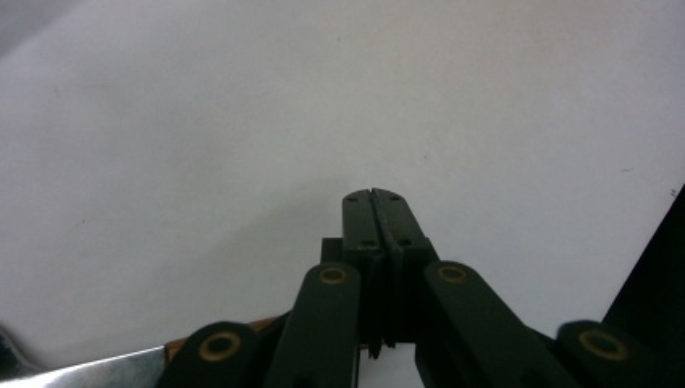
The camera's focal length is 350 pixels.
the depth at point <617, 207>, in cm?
13.8 centimeters
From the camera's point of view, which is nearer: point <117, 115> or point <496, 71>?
point <117, 115>
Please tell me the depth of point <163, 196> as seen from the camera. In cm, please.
11.4 centimeters
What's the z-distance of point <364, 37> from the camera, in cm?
13.7 centimeters
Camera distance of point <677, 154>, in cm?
14.8 centimeters
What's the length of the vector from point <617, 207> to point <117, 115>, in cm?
18.9 centimeters
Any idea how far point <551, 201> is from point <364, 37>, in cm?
9.6 centimeters
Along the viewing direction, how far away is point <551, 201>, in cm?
13.4 centimeters
